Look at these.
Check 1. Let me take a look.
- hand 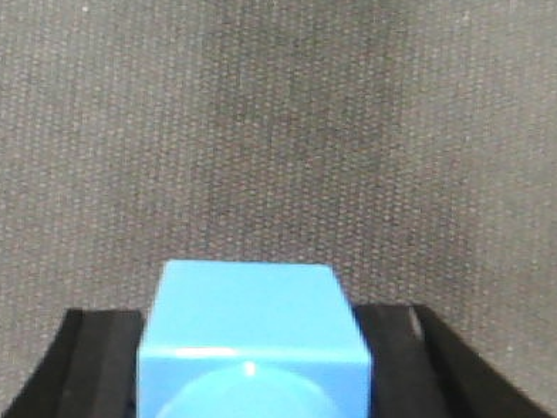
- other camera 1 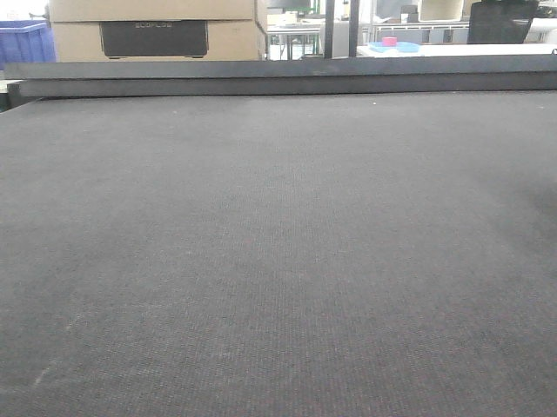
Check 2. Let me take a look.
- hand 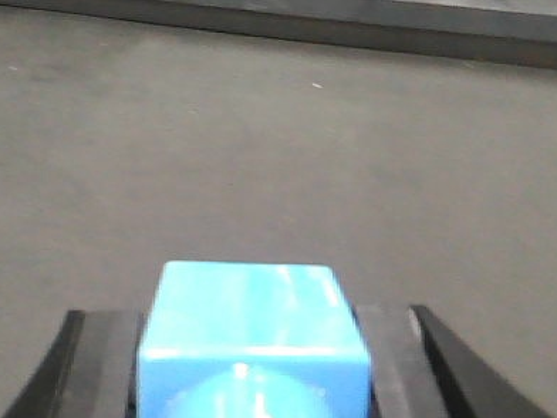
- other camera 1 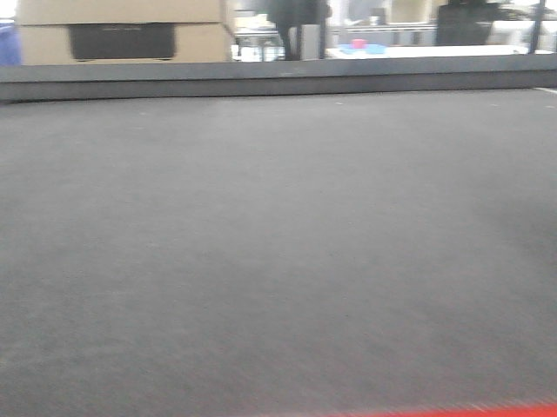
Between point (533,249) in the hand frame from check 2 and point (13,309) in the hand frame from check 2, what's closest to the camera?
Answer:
point (13,309) in the hand frame from check 2
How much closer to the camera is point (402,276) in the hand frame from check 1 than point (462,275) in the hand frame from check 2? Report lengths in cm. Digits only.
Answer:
47.0
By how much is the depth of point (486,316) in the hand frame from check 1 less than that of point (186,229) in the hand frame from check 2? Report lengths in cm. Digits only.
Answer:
49.9
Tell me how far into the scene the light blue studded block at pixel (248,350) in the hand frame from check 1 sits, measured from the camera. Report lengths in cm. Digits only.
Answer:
8.9
